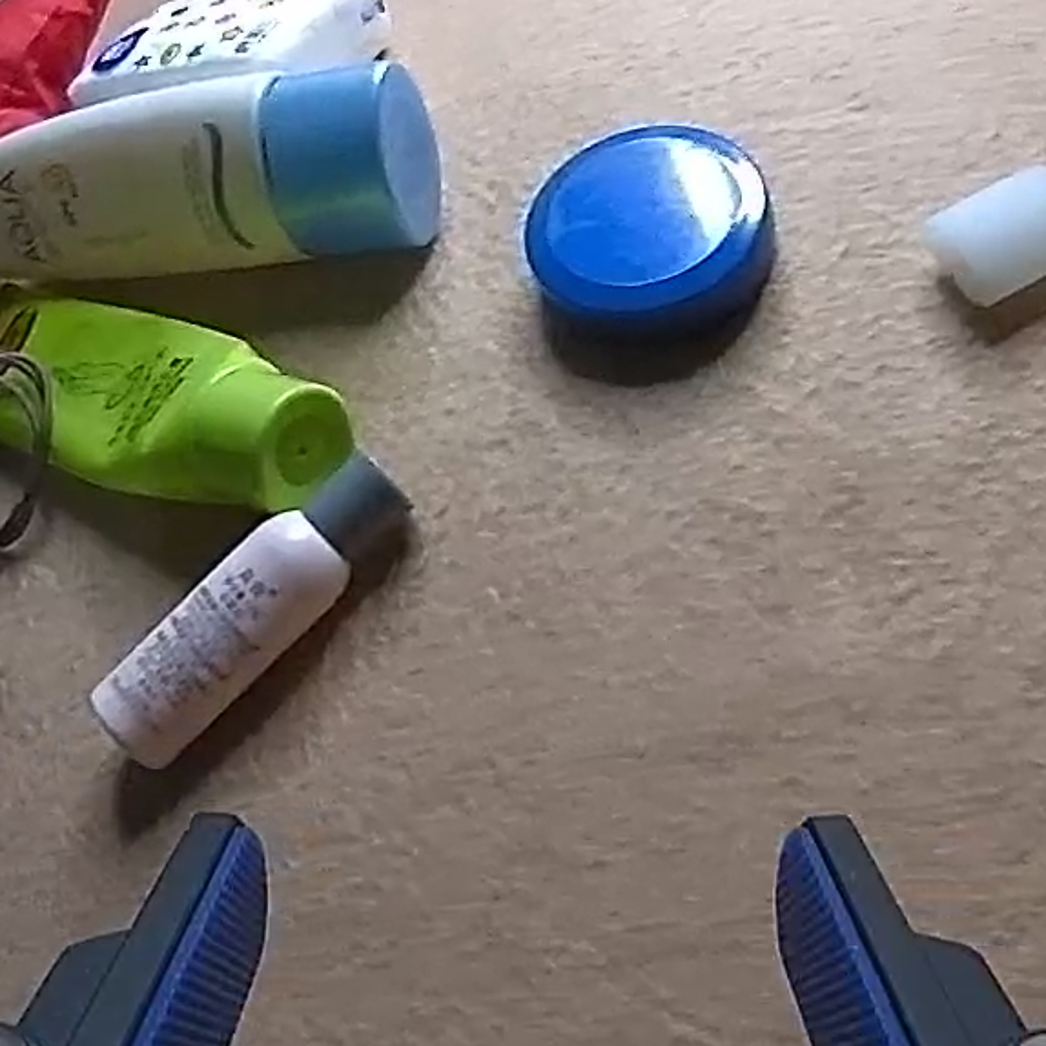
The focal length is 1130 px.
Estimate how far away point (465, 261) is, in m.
0.230
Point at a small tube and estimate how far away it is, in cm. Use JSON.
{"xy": [1021, 225], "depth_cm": 17.9}
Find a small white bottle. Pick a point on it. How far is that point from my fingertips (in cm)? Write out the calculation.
Where the fingertips would meet: at (526, 862), depth: about 12.9 cm
Small white bottle: at (283, 578), depth: about 19.6 cm
Forward = object depth - fingertip depth = 19.6 - 12.9 = 6.7 cm
Right of the fingertips: about -4.2 cm
Down from the fingertips: about -3.2 cm
Total distance = sqrt(forward^2 + right^2 + down^2) = sqrt(6.7^2 + (-4.2)^2 + (-3.2)^2) = 8.5 cm
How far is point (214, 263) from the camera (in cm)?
25.1
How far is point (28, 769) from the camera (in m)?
0.212
